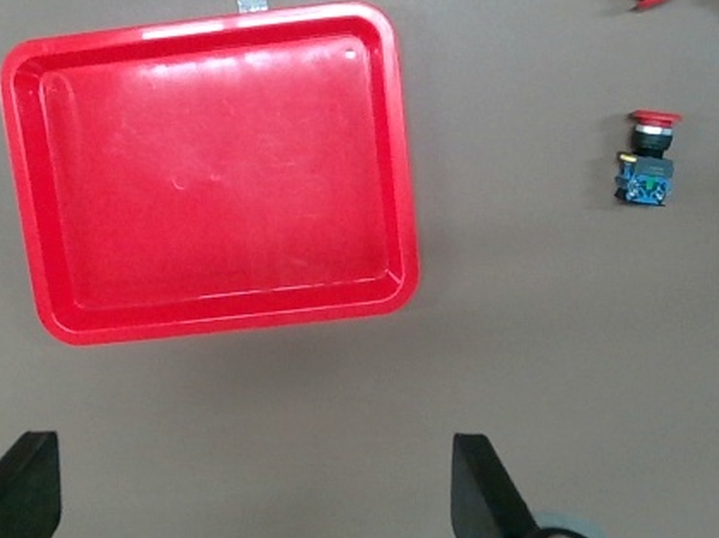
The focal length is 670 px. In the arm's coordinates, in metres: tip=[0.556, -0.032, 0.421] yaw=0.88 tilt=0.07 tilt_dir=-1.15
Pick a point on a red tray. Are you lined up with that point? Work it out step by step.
Red tray: pixel (207, 171)
Where the gripper would land: (303, 192)
Error right in the picture: about -0.084 m
Error up in the picture: about 0.020 m
Picture right, in the arm's axes = (cos(yaw), sin(yaw)) = (cos(0.88), sin(0.88)) = (0.637, 0.771)
Picture up, in the arm's axes = (-sin(yaw), cos(yaw)) = (-0.771, 0.637)
Move = error right * picture right + error up * picture up = -0.084 * (0.637, 0.771) + 0.020 * (-0.771, 0.637) = (-0.069, -0.052) m
Goal = tip + move = (0.556, -0.032) + (-0.069, -0.052) = (0.487, -0.084) m
Length of the move = sqrt((-0.069)^2 + (-0.052)^2) = 0.086 m
Lined up (within 0.02 m)? 0.086 >= 0.02, so no
